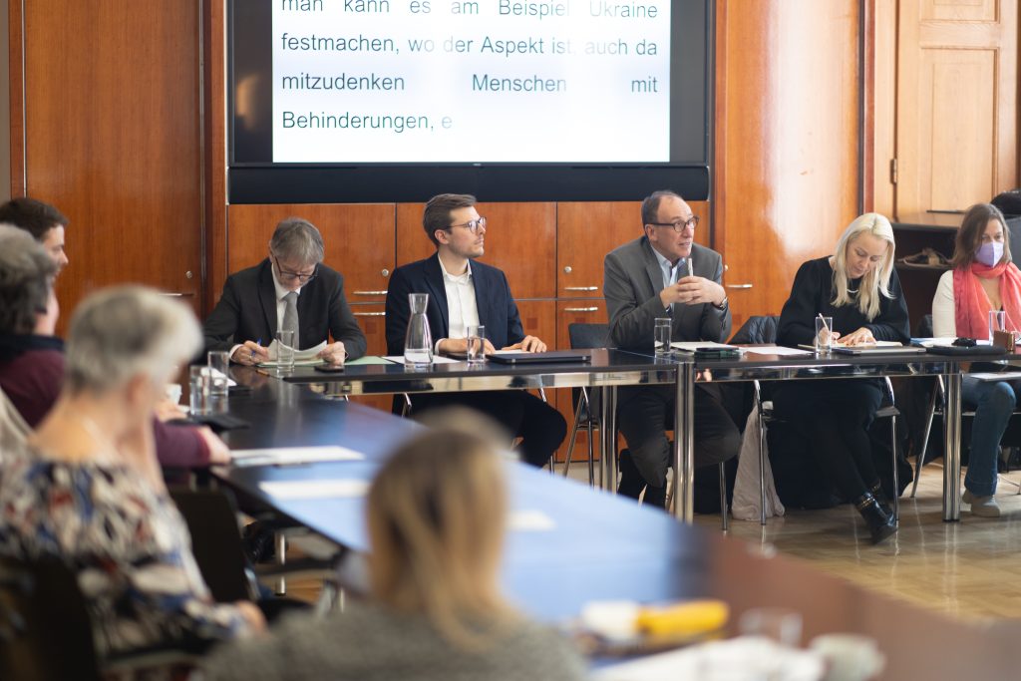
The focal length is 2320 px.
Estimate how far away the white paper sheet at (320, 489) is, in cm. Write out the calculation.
Opposite edges: (260, 489), (368, 486)
Physical size ≈ 22.3 cm
Size in pixels = √((368 − 260)² + (489 − 486)²) = 108 px
Depth = focal length × physical size ÷ size in pixels = 2320 × 22.3 ÷ 108 = 479.0 cm
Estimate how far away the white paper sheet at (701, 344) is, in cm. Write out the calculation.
Opposite edges: (671, 347), (737, 346)
Physical size ≈ 26.2 cm
Size in pixels = √((737 − 671)² + (347 − 346)²) = 66 px
Depth = focal length × physical size ÷ size in pixels = 2320 × 26.2 ÷ 66 = 921.0 cm
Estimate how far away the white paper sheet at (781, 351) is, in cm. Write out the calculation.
Opposite edges: (741, 347), (813, 354)
Physical size ≈ 28.9 cm
Size in pixels = √((813 − 741)² + (354 − 347)²) = 72 px
Depth = focal length × physical size ÷ size in pixels = 2320 × 28.9 ÷ 72 = 931.2 cm
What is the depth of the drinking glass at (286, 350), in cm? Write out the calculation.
Opposite edges: (287, 329), (287, 369)
Physical size ≈ 14.2 cm
Size in pixels = 369 − 329 = 40 px
Depth = focal length × physical size ÷ size in pixels = 2320 × 14.2 ÷ 40 = 823.6 cm
